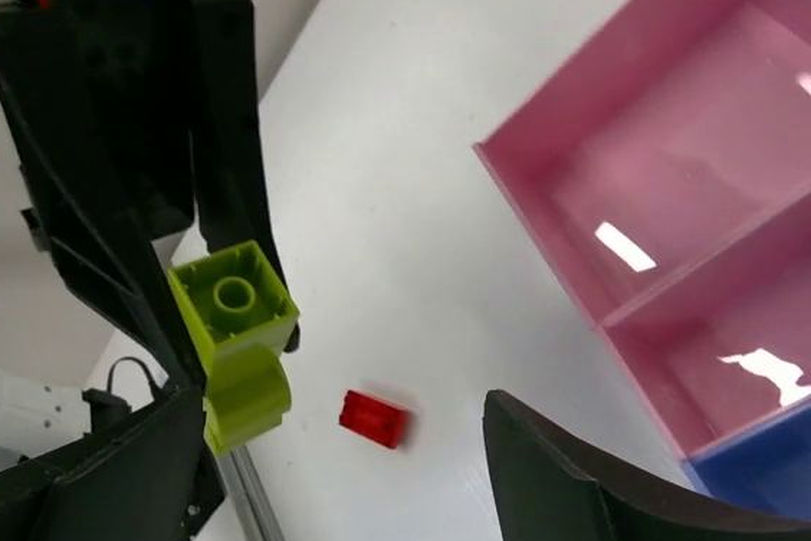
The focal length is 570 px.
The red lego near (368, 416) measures 3 cm across.
